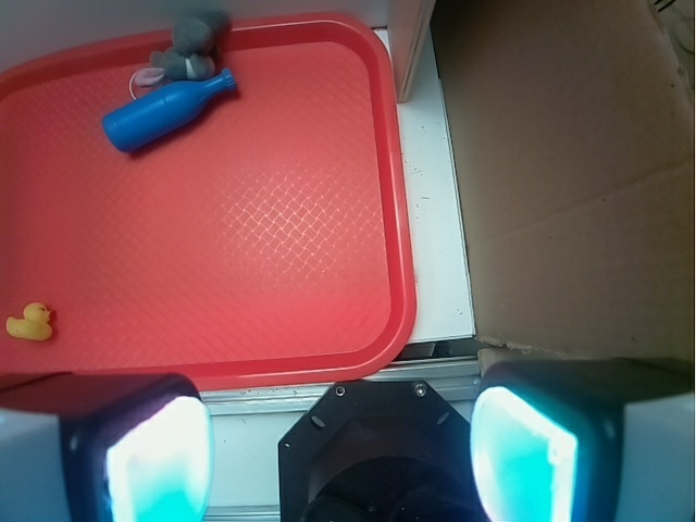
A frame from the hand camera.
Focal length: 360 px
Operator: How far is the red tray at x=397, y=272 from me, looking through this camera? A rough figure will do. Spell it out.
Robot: Two hundred ninety-seven millimetres.
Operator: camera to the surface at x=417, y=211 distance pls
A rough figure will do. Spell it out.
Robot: Three hundred twelve millimetres.
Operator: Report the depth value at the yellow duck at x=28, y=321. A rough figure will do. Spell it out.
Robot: Two hundred eighty-seven millimetres.
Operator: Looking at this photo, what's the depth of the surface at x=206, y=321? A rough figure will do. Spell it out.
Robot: Two hundred ninety-eight millimetres.
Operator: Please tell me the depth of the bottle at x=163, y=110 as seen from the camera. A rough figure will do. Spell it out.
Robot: Two hundred ninety-four millimetres.
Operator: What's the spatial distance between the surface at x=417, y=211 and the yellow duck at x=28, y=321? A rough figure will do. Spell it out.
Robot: Three hundred forty-seven millimetres.
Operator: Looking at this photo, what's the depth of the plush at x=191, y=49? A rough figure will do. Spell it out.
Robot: Two hundred ninety-two millimetres.
